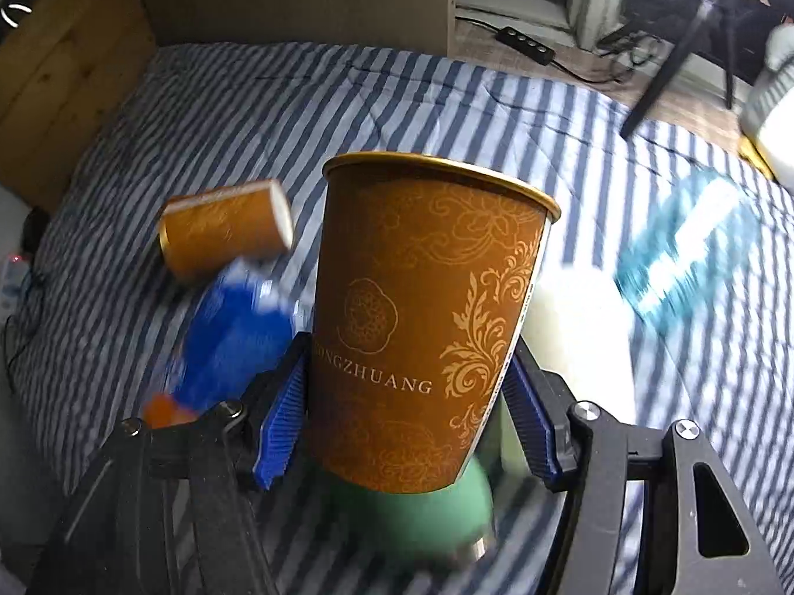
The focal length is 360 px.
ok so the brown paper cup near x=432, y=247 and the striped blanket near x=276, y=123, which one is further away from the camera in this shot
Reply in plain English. Looks like the striped blanket.
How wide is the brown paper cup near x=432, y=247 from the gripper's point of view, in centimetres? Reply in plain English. That'd be about 5.3 cm.
